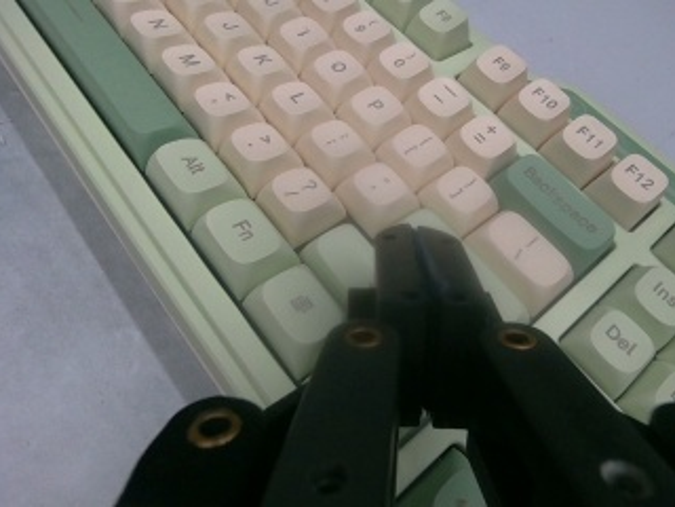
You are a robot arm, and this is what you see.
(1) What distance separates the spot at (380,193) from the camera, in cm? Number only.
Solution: 12.1
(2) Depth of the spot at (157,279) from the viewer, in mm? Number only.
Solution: 113
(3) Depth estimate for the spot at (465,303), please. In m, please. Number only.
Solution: 0.074
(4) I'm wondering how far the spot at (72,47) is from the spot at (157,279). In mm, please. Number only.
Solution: 77
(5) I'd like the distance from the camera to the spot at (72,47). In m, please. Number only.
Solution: 0.136
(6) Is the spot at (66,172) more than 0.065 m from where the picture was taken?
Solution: Yes
